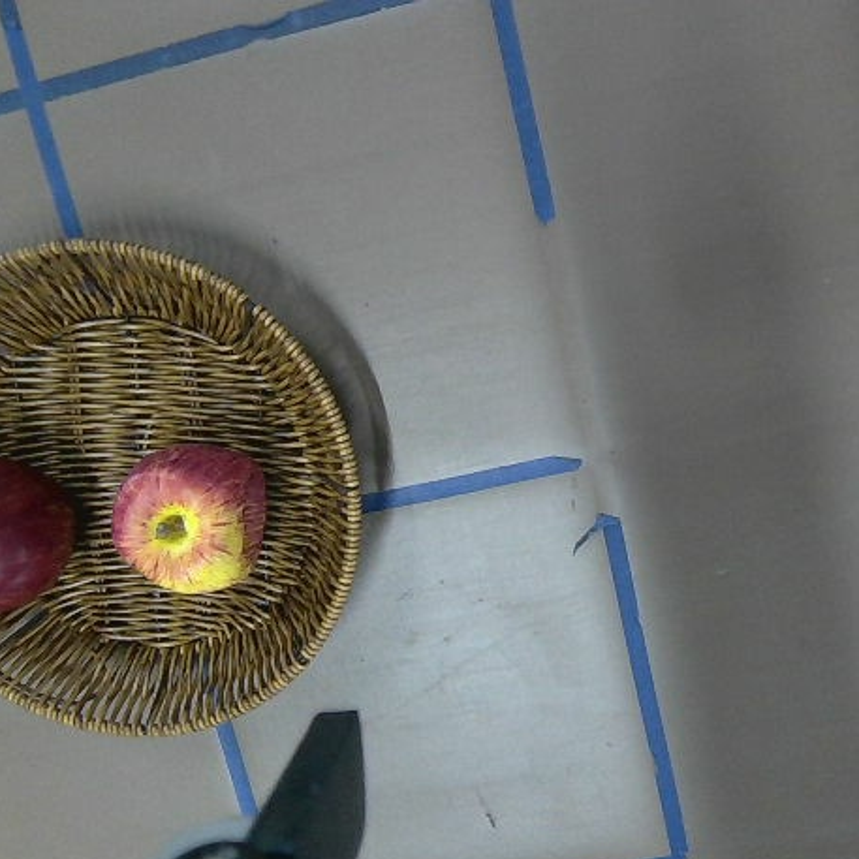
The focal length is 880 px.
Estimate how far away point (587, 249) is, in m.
0.43
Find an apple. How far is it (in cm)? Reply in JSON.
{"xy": [188, 512], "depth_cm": 40.1}
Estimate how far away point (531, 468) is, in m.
0.46
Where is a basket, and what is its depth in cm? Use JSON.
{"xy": [85, 356], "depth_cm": 45.2}
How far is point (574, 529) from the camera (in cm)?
46.5
